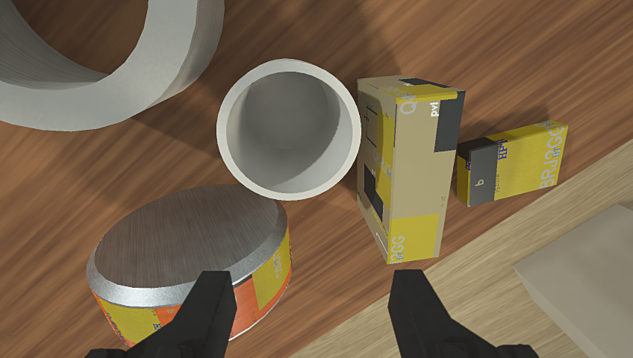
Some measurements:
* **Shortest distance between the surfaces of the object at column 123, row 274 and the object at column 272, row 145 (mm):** 14
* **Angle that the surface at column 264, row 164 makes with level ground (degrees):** 88
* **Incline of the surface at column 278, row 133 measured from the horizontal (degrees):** 0
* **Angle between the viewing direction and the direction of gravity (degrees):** 27
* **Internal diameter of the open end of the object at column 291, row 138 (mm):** 48
